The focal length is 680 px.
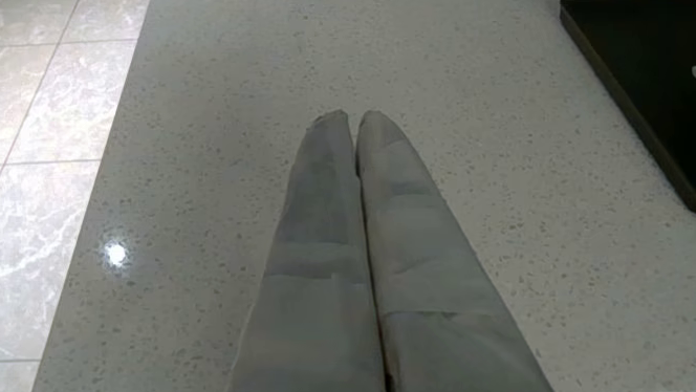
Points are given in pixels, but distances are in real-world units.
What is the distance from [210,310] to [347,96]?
216 mm

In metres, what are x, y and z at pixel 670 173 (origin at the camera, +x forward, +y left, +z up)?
(0.458, -0.207, 0.015)

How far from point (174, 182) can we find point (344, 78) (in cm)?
17.0

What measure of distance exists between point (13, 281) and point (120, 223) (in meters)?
1.220

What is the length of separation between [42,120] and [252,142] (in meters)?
1.667

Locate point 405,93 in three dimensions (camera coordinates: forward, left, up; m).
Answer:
(0.536, -0.044, 0.080)

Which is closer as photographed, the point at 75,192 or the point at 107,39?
the point at 75,192

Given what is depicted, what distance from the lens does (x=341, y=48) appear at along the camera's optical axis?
0.583m

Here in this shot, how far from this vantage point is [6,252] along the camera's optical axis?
1.544m

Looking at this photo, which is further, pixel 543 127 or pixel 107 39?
pixel 107 39

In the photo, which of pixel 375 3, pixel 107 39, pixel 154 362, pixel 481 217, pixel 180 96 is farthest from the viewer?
pixel 107 39

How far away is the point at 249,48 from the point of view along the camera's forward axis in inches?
23.06

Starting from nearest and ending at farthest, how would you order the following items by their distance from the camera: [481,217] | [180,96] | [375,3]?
[481,217] → [180,96] → [375,3]

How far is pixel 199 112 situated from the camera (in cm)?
52.1

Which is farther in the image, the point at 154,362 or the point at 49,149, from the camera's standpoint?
the point at 49,149

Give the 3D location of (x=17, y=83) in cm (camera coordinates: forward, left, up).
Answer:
(207.3, 104.9, 35.8)

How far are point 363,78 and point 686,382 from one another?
1.025 ft

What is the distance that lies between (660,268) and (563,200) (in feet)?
0.232

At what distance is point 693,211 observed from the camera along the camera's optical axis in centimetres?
44.1

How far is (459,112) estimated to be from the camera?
51.8cm

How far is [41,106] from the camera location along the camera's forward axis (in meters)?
1.976

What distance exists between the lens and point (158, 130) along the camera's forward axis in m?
0.504

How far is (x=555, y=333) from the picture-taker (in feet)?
1.232
